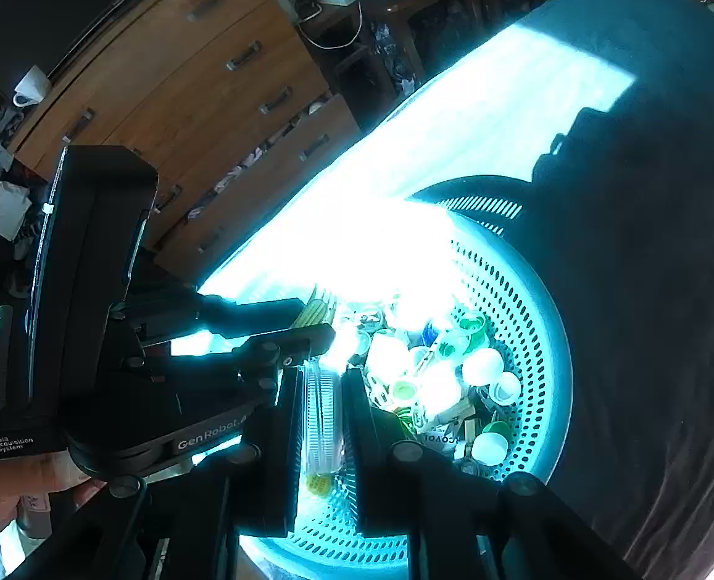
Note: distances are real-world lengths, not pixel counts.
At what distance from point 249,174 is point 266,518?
1.091m

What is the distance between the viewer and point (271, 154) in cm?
104.3

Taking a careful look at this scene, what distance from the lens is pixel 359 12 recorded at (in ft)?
2.986

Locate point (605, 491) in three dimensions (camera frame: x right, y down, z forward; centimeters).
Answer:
(25.3, 19.8, 27.7)

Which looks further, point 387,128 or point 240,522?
point 387,128

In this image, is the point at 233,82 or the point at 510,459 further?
the point at 233,82

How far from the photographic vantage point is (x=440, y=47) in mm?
1054

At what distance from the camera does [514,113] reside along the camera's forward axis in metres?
0.466

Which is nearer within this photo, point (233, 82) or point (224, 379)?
point (224, 379)

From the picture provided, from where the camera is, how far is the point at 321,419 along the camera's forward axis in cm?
10.6

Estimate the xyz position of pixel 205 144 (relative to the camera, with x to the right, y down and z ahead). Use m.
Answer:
(-0.406, -0.398, 0.919)

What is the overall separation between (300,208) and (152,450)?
45.4 centimetres

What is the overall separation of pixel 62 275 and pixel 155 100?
3.051 ft

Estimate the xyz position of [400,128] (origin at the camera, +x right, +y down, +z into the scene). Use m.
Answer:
(0.068, -0.234, 0.518)

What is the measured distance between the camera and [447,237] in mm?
343

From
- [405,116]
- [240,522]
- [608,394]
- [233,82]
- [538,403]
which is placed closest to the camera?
[240,522]

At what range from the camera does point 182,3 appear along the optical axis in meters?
0.625

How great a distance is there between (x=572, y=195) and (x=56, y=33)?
1.181 m

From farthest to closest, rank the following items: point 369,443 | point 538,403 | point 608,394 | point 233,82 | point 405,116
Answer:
point 233,82
point 405,116
point 608,394
point 538,403
point 369,443

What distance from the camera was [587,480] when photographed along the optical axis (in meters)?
0.290

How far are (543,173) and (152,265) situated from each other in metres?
1.053

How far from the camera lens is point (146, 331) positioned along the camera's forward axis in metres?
0.162

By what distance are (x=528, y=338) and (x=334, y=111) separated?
97.8cm
